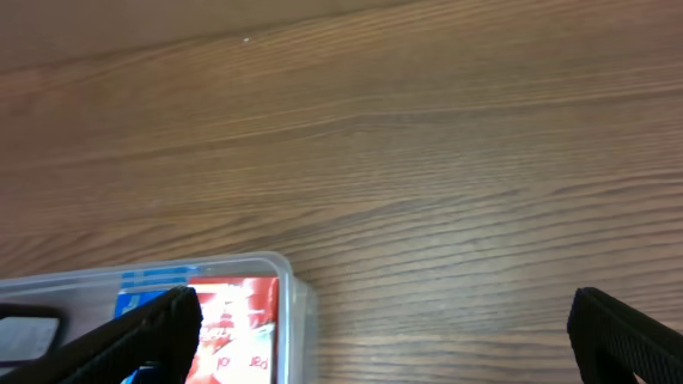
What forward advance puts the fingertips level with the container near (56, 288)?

Estimated 17.4 cm.

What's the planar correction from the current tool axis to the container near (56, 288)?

In the gripper frame, pointing the fingers straight at the container near (56, 288) calls for a shift of 26.9 cm left and 15.3 cm down.

